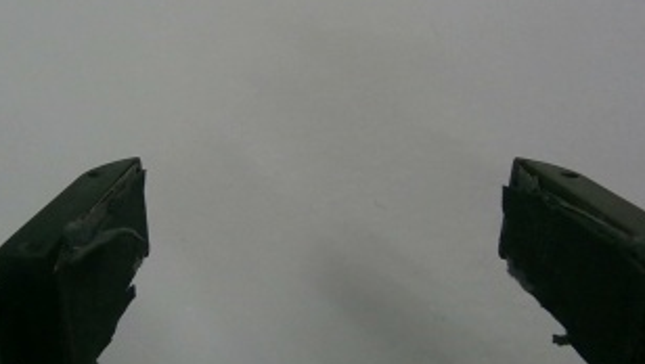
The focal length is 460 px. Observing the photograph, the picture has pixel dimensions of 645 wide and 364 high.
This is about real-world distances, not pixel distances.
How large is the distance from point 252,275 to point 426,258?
6.1cm

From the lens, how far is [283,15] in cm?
20.9

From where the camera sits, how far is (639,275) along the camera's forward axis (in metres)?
0.070

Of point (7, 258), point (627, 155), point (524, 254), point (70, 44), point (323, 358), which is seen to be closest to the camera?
point (7, 258)

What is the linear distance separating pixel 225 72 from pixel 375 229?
0.308 ft

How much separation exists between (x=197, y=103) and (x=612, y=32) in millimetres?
183

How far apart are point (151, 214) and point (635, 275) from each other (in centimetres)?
14.7

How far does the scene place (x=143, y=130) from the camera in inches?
7.21

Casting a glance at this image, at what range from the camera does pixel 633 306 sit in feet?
0.233

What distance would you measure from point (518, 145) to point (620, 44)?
7.1 centimetres

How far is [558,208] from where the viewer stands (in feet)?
0.276

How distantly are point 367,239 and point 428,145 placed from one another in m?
0.046

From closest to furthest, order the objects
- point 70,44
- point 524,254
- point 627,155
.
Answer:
1. point 524,254
2. point 627,155
3. point 70,44

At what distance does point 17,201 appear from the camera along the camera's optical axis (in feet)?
0.556

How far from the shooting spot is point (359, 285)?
16.0 centimetres

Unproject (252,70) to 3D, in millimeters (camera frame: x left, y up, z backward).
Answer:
(31, 49, -196)

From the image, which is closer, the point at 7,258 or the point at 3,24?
the point at 7,258

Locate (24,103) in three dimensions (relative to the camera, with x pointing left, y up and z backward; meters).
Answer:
(0.132, 0.035, -0.188)

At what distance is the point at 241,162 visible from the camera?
0.178 m

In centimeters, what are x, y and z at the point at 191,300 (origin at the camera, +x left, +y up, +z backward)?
(4.5, -4.1, -15.6)

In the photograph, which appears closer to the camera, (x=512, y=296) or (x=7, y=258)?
(x=7, y=258)

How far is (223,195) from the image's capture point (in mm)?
172

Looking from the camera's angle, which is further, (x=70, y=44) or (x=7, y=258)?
(x=70, y=44)
